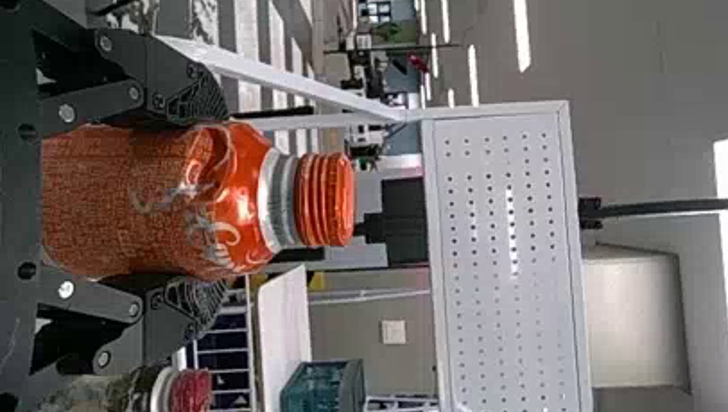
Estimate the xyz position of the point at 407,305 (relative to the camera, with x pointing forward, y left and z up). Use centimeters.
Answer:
(210.9, -23.7, -53.9)

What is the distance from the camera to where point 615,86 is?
2.435 m

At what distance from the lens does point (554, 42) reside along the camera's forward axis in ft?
10.493

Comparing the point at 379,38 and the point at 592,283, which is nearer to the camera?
the point at 592,283

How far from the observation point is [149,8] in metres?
1.940

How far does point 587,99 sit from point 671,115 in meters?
0.804

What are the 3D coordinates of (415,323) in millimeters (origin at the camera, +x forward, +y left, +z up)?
(2101, -275, -634)

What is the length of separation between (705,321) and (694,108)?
1037 mm

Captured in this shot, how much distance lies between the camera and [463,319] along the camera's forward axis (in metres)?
0.504

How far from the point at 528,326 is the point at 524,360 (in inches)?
1.74

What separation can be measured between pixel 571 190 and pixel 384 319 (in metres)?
1.746

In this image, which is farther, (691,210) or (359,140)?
(359,140)

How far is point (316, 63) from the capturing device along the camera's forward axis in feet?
19.555

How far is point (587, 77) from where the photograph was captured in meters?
2.744

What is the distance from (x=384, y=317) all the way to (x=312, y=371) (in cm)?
72.1

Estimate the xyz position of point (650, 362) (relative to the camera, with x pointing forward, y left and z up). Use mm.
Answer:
(1998, -1484, -816)

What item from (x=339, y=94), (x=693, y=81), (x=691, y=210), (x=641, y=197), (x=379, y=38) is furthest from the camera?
(x=379, y=38)

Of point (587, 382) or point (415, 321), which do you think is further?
point (415, 321)

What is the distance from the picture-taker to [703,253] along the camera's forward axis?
1.850m

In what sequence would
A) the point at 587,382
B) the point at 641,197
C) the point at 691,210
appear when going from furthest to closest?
the point at 641,197 > the point at 691,210 > the point at 587,382

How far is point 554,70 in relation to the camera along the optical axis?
126.09 inches

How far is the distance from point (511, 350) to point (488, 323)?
4.6cm

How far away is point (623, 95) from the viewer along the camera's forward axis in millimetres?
2373
